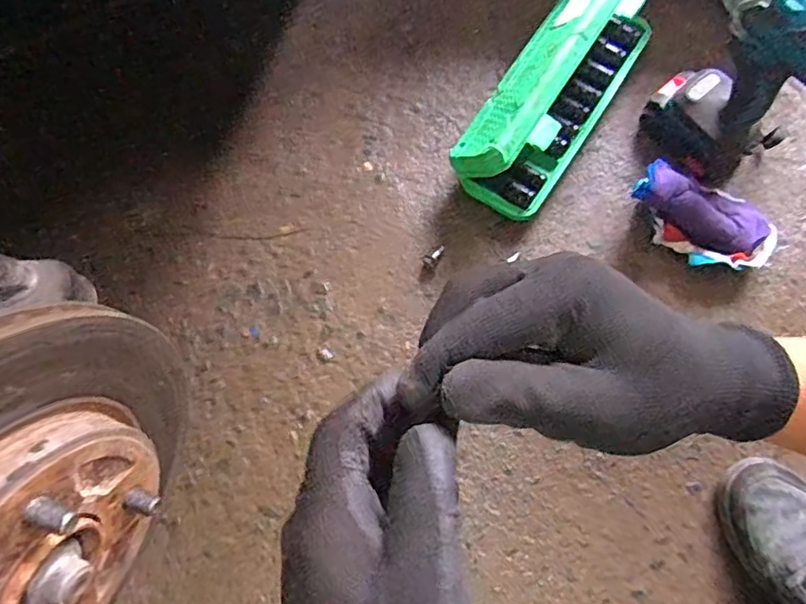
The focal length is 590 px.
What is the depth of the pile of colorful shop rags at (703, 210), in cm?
61.7
